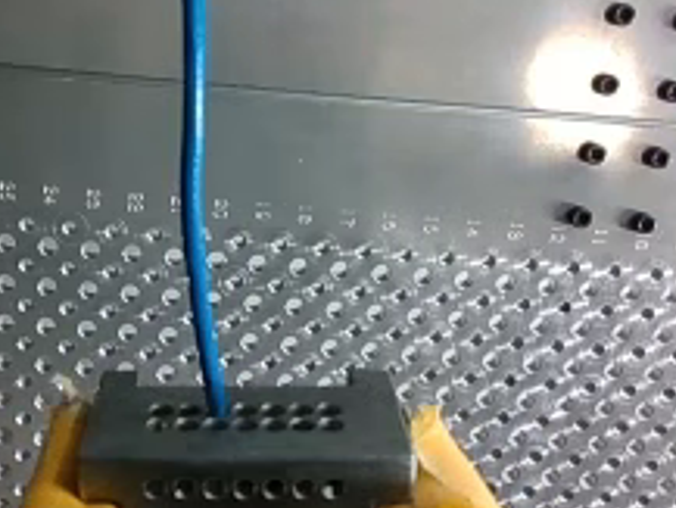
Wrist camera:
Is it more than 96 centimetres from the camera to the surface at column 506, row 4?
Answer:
nope
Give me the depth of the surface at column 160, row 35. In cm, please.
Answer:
41.5 centimetres
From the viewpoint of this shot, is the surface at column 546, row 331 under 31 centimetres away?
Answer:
nope
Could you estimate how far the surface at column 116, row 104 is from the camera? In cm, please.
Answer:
42.0 centimetres
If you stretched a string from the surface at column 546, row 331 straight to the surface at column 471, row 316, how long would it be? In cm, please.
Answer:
3.8 centimetres
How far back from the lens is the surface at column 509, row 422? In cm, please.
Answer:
48.3 centimetres
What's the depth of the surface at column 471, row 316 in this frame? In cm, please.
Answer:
46.6 centimetres
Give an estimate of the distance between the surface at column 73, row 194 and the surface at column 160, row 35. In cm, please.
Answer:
8.3 centimetres
